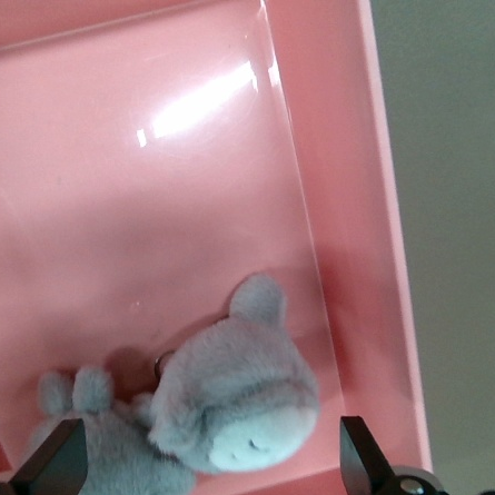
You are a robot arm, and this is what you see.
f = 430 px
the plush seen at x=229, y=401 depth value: 19.7 cm.
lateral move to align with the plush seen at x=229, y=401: Right by 0.6 cm.
